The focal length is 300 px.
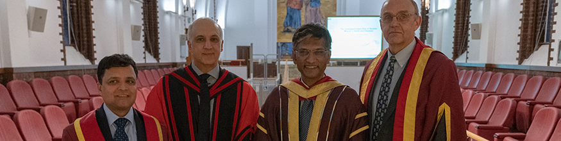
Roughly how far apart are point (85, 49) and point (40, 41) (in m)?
1.55

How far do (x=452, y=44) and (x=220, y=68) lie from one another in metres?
11.3

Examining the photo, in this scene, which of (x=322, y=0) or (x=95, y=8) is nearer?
(x=95, y=8)

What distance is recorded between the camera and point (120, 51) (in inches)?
317

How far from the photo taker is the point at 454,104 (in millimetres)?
1464

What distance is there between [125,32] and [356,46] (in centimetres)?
707

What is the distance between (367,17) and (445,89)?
29.4 feet

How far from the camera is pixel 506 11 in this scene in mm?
7457

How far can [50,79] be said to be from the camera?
5.04 metres

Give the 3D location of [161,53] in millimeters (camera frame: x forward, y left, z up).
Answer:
(11023, 4329, 617)

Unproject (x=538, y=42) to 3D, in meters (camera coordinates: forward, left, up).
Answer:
(6.75, -5.74, 0.62)

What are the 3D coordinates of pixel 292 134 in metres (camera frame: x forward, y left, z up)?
(1.50, -0.06, -0.32)

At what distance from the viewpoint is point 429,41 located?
12.8 meters

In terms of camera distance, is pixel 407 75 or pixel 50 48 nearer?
pixel 407 75

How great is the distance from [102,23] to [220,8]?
33.0ft

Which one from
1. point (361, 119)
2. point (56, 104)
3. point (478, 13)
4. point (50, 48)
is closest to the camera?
point (361, 119)

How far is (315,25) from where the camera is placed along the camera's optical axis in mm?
1529

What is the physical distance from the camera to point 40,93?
177 inches

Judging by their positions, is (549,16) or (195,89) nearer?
(195,89)

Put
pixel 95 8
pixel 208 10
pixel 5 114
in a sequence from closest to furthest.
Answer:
pixel 5 114
pixel 95 8
pixel 208 10

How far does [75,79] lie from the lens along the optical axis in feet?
18.0

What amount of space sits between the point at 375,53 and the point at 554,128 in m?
7.18

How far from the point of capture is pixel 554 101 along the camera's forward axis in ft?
15.5
